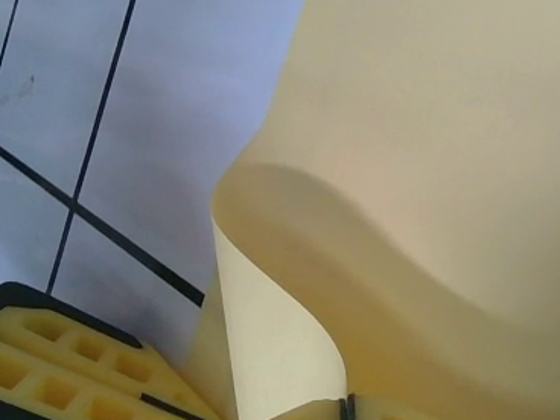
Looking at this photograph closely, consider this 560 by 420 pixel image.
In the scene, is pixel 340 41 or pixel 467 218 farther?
pixel 340 41

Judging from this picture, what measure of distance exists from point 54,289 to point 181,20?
10.6 cm

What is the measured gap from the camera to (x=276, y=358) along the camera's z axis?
12.7 cm

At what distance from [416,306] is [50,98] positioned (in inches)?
7.16

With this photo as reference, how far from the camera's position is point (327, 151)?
5.40 inches

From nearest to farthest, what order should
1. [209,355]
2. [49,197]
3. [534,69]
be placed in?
[534,69] < [209,355] < [49,197]

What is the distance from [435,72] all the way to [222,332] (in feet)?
0.273

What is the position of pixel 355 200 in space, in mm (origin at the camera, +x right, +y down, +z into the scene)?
(16, -2, 130)

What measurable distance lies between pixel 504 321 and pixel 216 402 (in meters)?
0.080

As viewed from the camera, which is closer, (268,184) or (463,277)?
(463,277)

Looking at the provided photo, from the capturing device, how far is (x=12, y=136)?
0.262 m

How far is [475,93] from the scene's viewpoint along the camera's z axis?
0.113 metres

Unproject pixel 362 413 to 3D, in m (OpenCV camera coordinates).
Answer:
(0.012, 0.028, 0.083)

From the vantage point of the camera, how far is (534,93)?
4.10 inches

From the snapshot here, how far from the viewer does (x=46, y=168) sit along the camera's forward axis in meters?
0.237

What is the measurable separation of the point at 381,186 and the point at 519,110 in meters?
0.032

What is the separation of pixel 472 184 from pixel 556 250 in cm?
2.0

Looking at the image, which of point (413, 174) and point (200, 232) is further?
point (200, 232)

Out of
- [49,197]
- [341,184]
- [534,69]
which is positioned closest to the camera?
[534,69]

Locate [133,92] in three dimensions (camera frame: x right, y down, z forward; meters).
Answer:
(-0.047, -0.038, 0.200)

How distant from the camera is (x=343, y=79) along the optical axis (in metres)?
0.137

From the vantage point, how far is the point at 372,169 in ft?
0.419

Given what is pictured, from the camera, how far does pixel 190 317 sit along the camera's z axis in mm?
165
